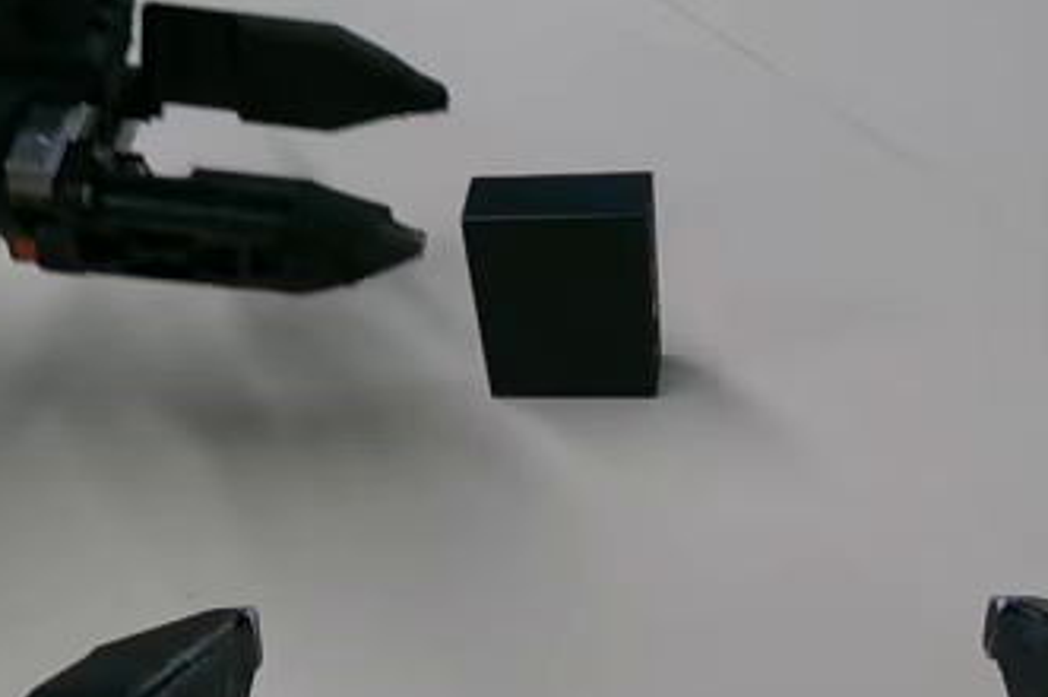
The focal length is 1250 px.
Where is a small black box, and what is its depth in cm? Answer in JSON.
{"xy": [561, 248], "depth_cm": 29.5}
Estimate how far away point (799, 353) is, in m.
0.315
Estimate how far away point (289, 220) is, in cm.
27.6
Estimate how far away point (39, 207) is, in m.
0.277
